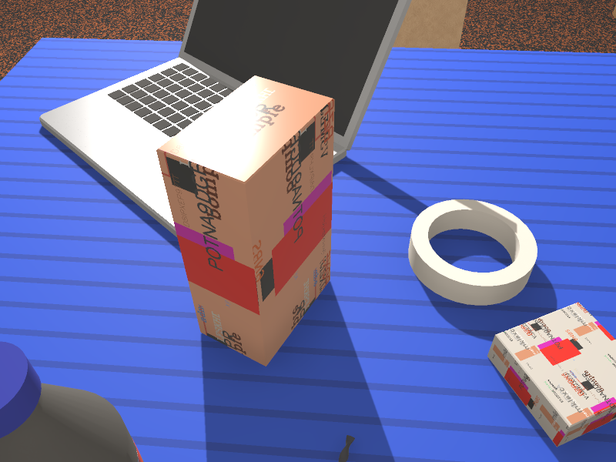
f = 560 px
Q: Depth-wise, the spot at (467,225) or the box at (254,212): which comes first?
A: the box at (254,212)
Q: How far does the camera sit from the spot at (407,33)?
A: 209.1cm
Q: What's the length of the vector from the spot at (221,179) to the box at (254,212)?
A: 2.7cm
Q: From this vantage point, how far off is the spot at (221,179)?
A: 30.0cm
Q: How far is the spot at (42,392) from me, looking through this camera?
A: 19.9cm
Q: Looking at this photo, what's the depth of the spot at (447,269)?
A: 44.8cm
Q: how far away is the spot at (556,229) from the spot at (467,225)
A: 8.3cm
Q: How far are the spot at (447,269) and the spot at (42,392) from each other?
A: 32.5cm
